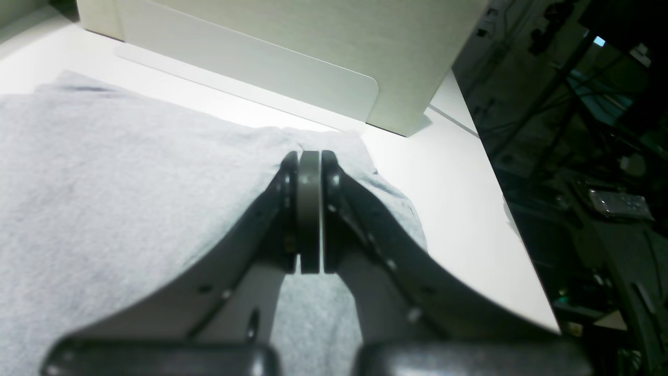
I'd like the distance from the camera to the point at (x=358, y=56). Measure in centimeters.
~50.9 cm

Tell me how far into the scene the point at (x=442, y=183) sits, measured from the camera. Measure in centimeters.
~56.0 cm

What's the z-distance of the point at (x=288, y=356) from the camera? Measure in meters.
~0.288 m

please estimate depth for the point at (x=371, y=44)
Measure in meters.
~0.491 m

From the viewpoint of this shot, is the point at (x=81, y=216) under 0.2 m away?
no

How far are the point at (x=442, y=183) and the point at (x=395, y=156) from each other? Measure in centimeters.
~10.5 cm

